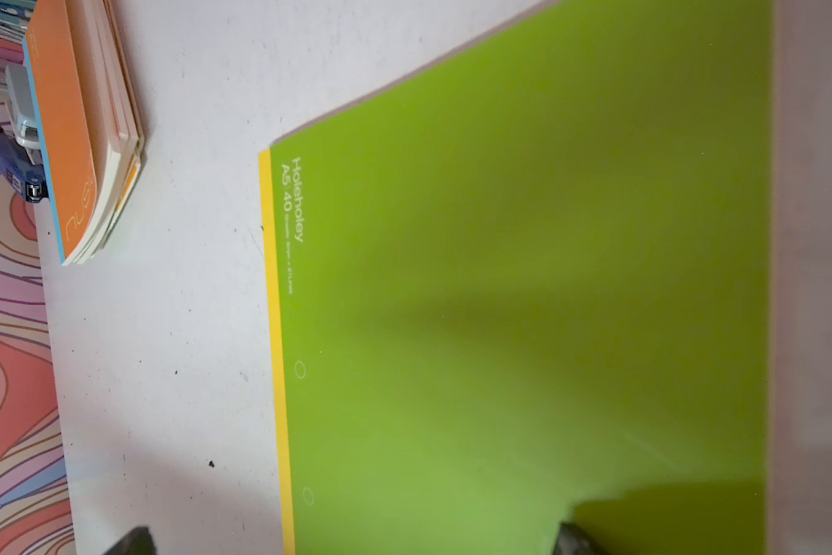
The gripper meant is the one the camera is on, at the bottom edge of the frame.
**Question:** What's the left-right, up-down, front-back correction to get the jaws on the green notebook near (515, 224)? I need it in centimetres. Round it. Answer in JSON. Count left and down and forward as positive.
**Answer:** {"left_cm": -4, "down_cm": -6, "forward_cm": 4}

